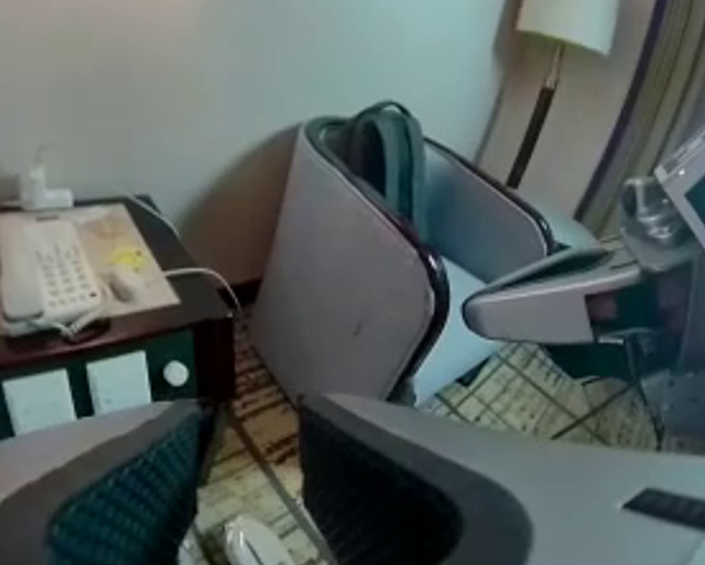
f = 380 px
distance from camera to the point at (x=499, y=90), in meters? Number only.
1.87
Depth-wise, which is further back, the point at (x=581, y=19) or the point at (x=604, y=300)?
point at (x=581, y=19)
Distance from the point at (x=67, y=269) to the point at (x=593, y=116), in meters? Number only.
2.22
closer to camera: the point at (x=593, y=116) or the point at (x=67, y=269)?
point at (x=67, y=269)
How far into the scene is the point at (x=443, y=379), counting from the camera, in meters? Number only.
0.96
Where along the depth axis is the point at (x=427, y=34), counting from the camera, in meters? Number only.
1.23
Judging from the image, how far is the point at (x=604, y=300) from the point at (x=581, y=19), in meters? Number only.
1.73
